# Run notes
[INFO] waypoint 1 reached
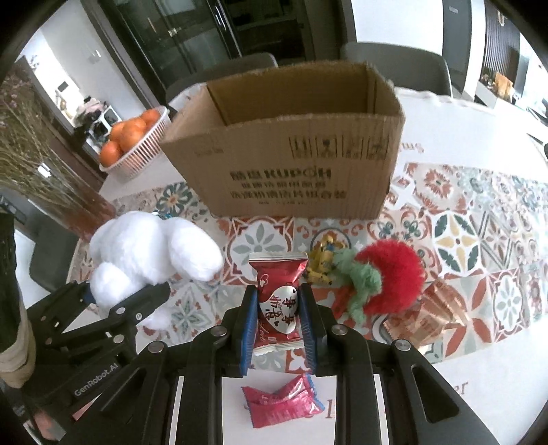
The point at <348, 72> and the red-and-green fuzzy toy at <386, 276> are 9.6in apart.
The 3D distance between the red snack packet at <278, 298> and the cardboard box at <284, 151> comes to 4.8in.
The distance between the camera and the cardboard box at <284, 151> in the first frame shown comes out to 6.7in.
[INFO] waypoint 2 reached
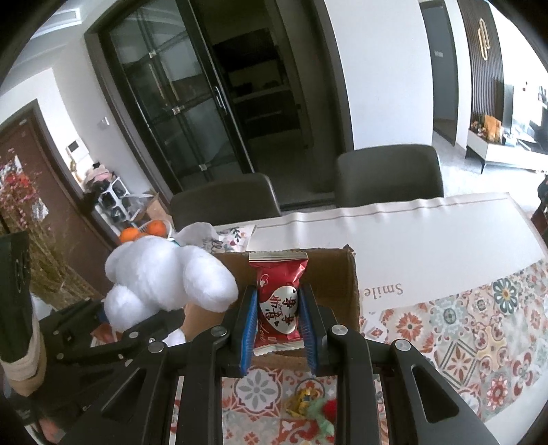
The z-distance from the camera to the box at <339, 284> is 13.0in.
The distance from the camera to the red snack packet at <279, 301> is 4.3in.
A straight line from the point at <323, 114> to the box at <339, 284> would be 52.5in long.
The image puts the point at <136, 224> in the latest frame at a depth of 60.2in.
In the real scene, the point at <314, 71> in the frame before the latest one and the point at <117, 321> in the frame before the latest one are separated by 12.5in, point to point.
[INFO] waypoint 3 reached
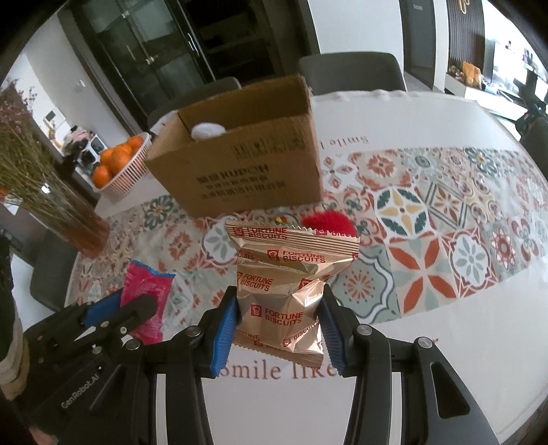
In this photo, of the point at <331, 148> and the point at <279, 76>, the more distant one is the point at <279, 76>.
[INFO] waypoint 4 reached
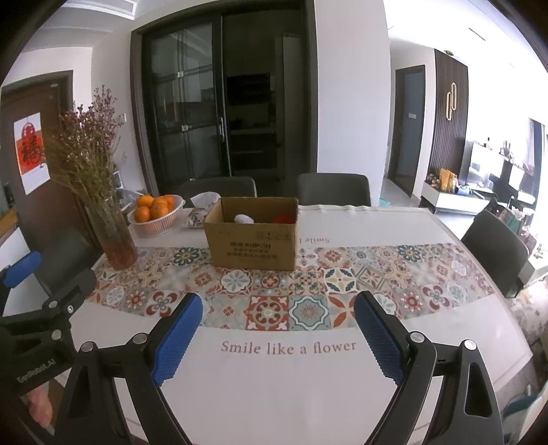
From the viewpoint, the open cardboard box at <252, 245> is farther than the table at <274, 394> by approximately 8.9in.
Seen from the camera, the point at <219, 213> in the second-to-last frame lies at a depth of 13.7in.
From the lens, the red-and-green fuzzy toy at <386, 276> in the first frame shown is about 6.3in away.
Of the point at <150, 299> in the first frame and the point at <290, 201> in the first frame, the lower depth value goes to the point at <150, 299> in the first frame.
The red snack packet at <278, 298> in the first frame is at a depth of 4.3in.
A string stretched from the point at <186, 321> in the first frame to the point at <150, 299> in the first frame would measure 5.9in.
